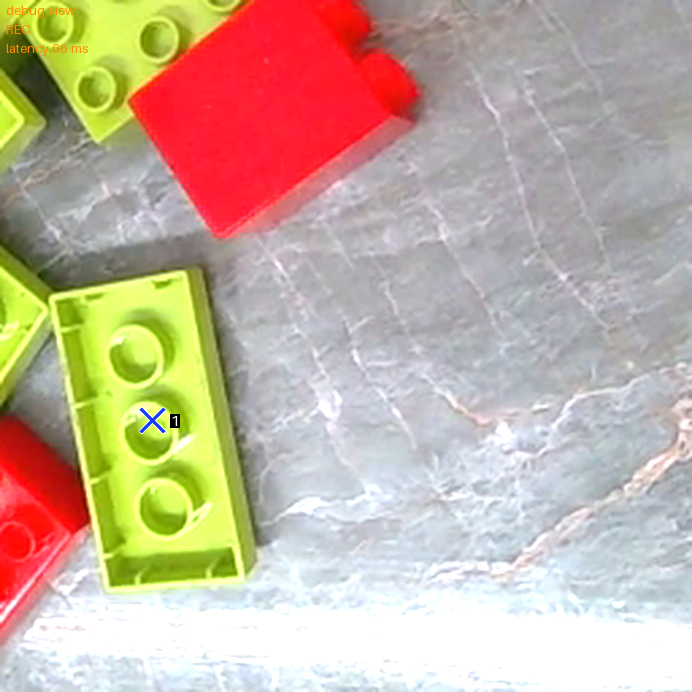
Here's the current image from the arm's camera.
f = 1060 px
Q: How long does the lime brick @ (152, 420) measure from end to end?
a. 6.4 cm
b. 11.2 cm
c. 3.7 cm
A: a
